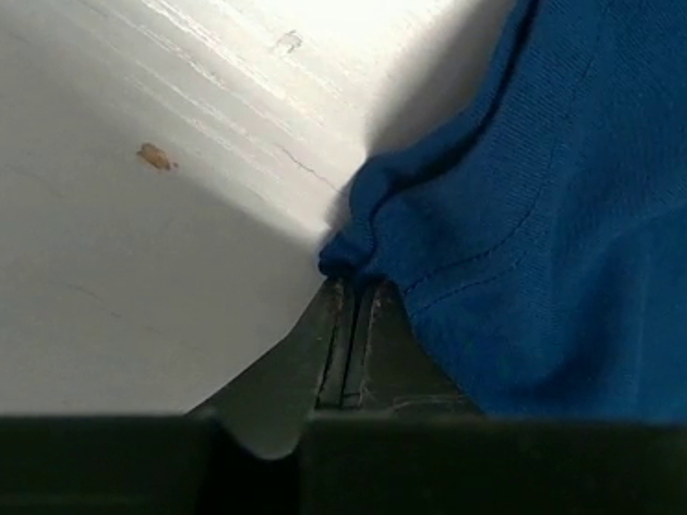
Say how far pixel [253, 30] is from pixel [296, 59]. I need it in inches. Approximately 0.3 inches.
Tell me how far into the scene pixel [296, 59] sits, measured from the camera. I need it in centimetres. 12.0 centimetres.
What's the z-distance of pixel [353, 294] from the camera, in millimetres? Approximately 134 millimetres.
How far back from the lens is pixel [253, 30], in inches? Pixel [253, 30] sits about 4.5 inches away.
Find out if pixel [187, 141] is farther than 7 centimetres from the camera yes
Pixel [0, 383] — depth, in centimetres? The depth is 13.8 centimetres.
